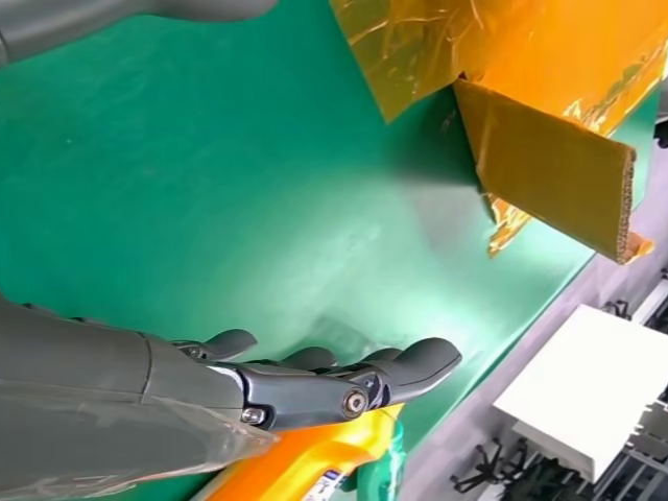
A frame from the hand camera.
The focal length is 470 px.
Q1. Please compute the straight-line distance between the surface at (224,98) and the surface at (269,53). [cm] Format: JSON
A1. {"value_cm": 0.9}

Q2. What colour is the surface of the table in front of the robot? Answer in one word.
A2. Green

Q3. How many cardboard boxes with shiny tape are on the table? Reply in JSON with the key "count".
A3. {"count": 1}

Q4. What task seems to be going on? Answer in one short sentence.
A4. A dark robotic hand seems to be handling items on a table near an open cardboard box.

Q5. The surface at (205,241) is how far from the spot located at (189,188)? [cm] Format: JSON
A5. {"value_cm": 0.9}

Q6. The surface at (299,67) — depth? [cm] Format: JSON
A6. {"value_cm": 7.0}

